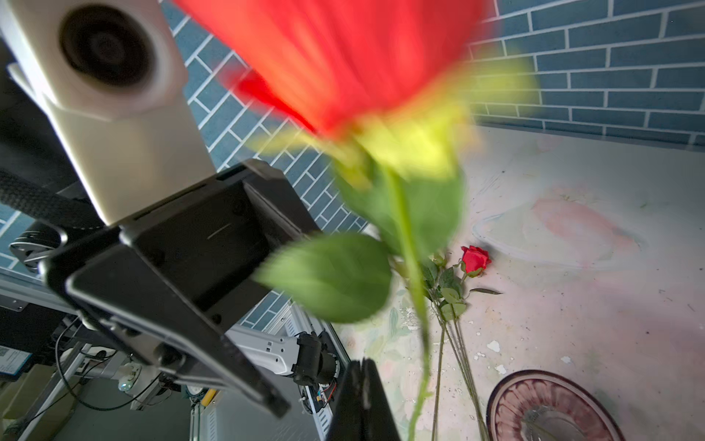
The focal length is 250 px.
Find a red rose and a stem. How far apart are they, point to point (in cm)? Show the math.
Red rose: at (476, 258), depth ≈ 50.9 cm
Stem: at (441, 329), depth ≈ 52.1 cm
Gap across the image ≈ 15.6 cm
Depth gap = 52.1 - 50.9 = 1.2 cm
Straight-line distance = √(gap across the image² + depth gap²) = √(15.6² + 1.2²) = 15.6 cm
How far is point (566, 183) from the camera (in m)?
0.524
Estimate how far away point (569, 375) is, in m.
0.376
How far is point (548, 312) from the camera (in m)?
0.432
